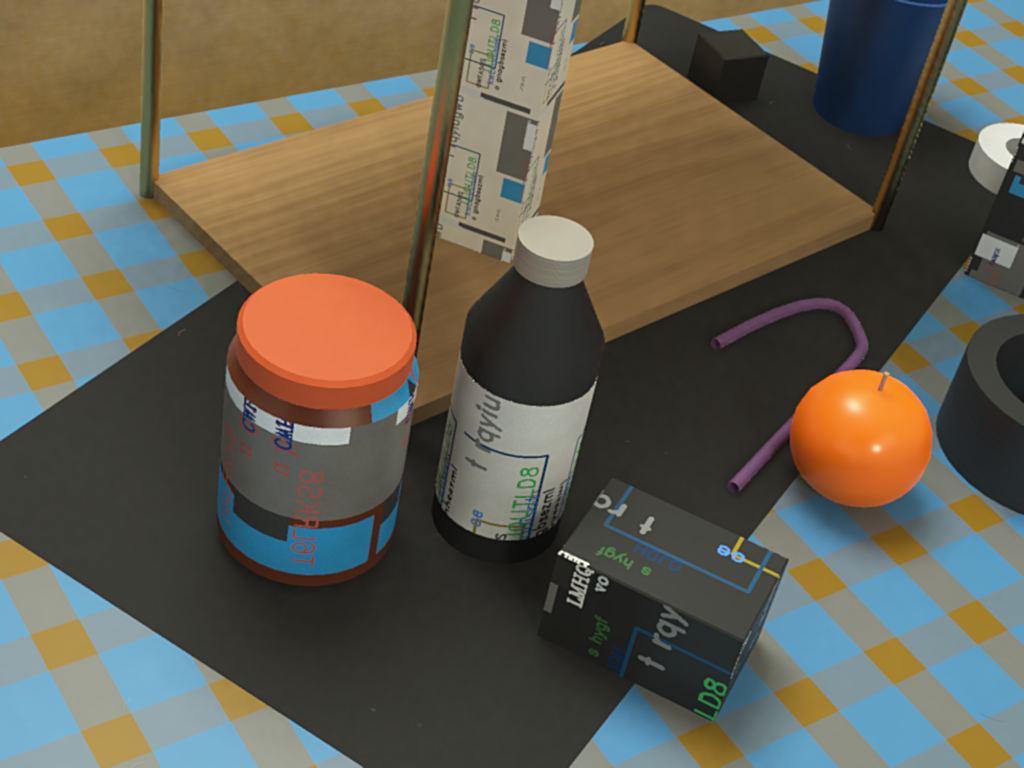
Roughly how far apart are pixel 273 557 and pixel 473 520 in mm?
88

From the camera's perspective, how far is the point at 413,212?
89.6cm

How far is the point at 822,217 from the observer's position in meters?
0.959

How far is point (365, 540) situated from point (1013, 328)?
0.364m

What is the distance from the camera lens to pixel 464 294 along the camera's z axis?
84.8 centimetres

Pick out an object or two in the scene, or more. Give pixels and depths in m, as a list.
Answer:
- jar (315,428): 0.629 m
- bottle (520,399): 0.661 m

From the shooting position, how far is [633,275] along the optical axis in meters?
0.885

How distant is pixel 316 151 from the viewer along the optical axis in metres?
0.927

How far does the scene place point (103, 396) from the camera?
762mm

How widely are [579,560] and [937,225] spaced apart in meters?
0.438

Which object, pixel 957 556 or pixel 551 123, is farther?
pixel 551 123

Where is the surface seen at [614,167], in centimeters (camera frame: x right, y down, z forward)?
(6.0, -12.6, 96.4)

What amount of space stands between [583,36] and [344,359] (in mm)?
920

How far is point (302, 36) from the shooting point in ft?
4.316

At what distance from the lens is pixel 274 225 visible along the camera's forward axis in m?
0.867

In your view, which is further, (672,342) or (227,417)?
(672,342)

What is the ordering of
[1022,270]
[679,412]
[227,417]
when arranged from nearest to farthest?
[227,417] → [679,412] → [1022,270]

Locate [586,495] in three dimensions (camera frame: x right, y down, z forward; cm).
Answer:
(3.4, 5.2, 76.4)
